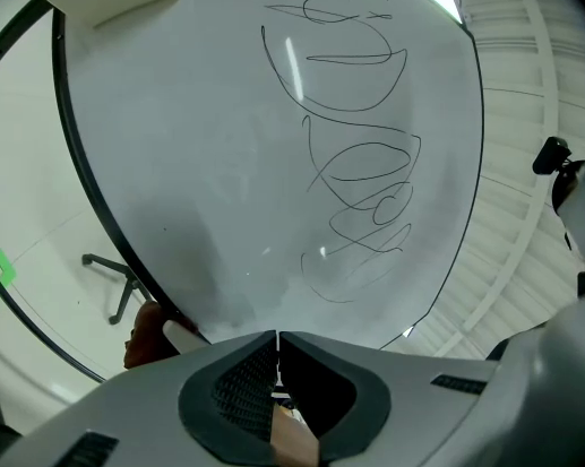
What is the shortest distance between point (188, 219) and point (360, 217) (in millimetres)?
249

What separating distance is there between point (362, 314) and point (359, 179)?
1.239 feet

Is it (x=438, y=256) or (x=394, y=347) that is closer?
(x=438, y=256)

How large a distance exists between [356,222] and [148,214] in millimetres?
293

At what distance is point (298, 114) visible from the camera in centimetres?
17.3

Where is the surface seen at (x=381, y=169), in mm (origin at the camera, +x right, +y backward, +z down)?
(139, -244, -101)

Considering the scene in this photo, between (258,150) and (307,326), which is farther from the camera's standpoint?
(307,326)

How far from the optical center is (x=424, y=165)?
27.4 centimetres

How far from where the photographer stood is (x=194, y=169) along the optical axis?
16.3 centimetres

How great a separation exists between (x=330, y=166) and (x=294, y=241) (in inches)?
4.50

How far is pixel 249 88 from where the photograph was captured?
5.69 inches

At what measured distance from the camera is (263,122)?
16.6 centimetres

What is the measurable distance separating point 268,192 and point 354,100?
0.545ft

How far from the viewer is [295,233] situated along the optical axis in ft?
0.79

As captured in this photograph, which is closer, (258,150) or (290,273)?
(258,150)

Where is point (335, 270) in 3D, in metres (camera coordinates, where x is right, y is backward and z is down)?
(0.080, -0.306, 0.068)

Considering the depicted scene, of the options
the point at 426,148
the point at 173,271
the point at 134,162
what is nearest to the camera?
the point at 134,162

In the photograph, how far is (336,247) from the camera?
27.9 centimetres

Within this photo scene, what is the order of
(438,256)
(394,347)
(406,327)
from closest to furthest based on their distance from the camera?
(438,256), (406,327), (394,347)

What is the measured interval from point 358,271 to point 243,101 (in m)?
0.34

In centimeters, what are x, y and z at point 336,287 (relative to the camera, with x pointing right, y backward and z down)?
(9.0, -33.1, 10.9)

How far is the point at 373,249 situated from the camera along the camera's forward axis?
0.32 meters

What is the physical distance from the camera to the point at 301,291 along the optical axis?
0.983 feet
